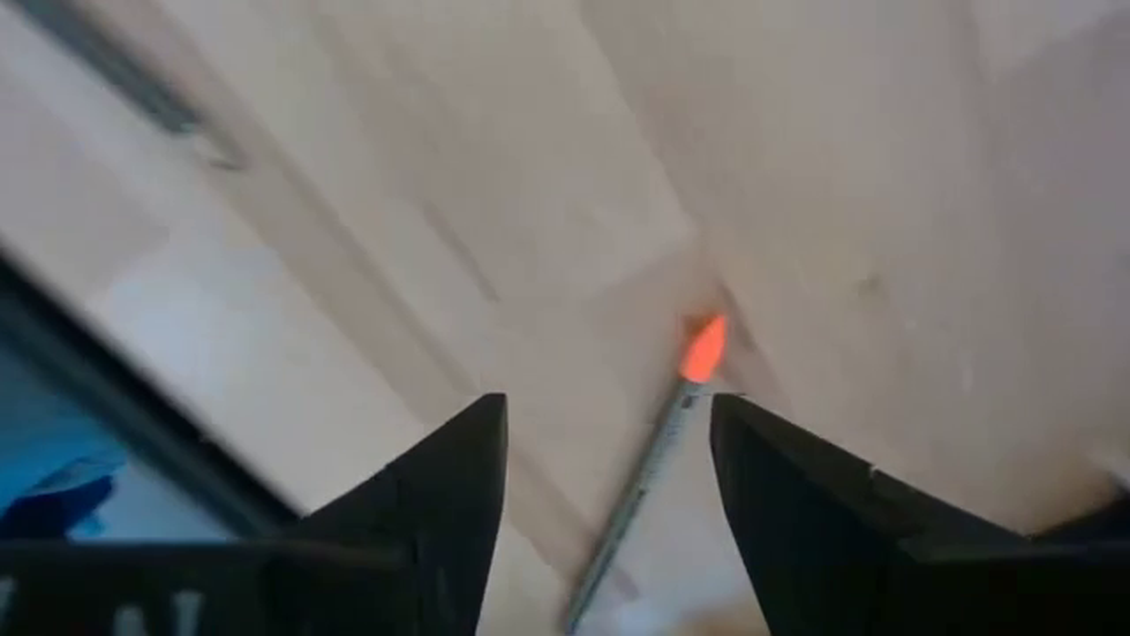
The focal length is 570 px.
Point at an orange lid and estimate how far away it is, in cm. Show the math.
Pixel: (703, 352)
Edge pixels: (690, 381), (723, 314)
Apparent size = √((723 − 690)² + (381 − 314)²) = 75 px
True size ≈ 2.8 cm
Distance = focal length × true size ÷ apparent size = 570 × 2.8 ÷ 75 = 21.3 cm
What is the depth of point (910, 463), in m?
0.236
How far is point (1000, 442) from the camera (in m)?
0.232
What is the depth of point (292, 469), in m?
0.236
